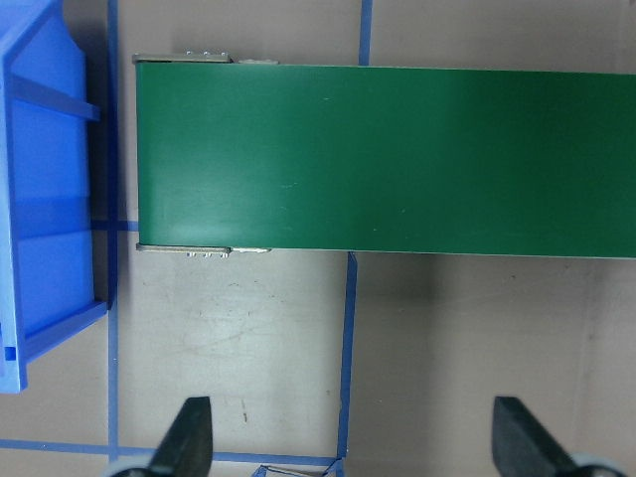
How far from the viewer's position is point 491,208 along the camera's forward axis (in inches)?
15.20

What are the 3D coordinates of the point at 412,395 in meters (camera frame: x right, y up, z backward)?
(0.095, -0.159, -0.475)

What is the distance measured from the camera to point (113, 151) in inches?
17.68

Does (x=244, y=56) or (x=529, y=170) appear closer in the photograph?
(x=529, y=170)

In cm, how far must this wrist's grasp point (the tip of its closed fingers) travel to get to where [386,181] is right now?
25.1

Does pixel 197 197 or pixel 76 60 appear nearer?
pixel 197 197

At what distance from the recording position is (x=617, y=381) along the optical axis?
18.62 inches

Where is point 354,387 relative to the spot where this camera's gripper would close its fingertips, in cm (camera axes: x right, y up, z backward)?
(2.2, -9.4, -31.5)

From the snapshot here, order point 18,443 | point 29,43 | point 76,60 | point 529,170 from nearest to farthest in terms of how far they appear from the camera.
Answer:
point 29,43
point 529,170
point 76,60
point 18,443

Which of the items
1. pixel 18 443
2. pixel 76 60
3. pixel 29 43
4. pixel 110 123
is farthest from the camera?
pixel 18 443

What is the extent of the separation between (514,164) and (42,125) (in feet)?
1.26

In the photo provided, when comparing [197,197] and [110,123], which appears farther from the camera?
[110,123]

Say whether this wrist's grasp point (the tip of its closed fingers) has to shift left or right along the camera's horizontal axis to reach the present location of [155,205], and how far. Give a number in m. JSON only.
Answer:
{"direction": "left", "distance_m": 0.151}

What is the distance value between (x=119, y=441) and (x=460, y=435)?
0.36 metres

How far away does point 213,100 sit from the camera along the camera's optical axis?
1.235ft

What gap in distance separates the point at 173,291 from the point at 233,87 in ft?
0.70

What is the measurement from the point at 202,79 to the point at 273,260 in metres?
0.18

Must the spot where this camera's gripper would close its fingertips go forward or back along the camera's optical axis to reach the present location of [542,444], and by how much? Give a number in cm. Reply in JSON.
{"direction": "back", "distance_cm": 4.4}

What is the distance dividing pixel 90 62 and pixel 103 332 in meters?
0.27

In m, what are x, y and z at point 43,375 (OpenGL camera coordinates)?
(-0.287, -0.140, -0.476)

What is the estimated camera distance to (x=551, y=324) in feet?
1.53

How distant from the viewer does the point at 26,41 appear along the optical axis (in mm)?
331

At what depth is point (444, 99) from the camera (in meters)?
0.38

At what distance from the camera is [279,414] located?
1.572ft

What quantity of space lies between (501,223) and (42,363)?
470mm

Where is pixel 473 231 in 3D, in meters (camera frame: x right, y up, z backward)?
(0.129, 0.008, -0.388)

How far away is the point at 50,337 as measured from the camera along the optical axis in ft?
1.21
